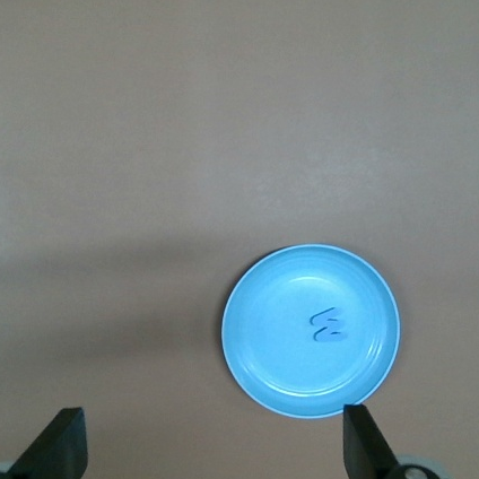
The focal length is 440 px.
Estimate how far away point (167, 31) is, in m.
0.479
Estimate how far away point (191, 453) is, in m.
0.516
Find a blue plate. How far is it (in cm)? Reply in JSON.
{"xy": [311, 323], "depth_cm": 49.9}
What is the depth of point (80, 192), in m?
0.491
